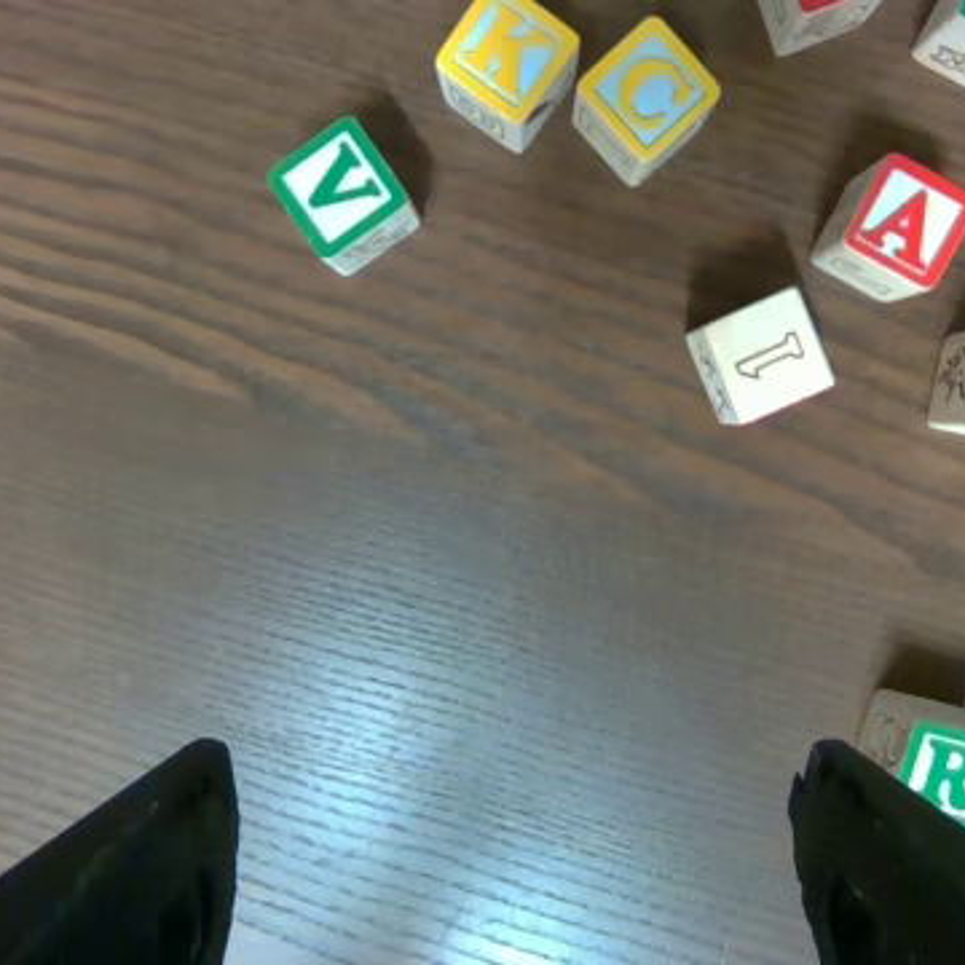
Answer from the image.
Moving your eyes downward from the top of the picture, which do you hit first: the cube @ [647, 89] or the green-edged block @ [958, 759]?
the cube
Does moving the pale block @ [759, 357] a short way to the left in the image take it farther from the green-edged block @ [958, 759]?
yes
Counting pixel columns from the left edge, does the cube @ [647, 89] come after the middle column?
yes
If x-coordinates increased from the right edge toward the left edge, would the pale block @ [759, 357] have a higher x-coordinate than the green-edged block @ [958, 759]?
yes
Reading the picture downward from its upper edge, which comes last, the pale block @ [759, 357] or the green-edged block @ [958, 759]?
the green-edged block
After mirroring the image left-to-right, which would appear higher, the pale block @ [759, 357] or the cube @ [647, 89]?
the cube
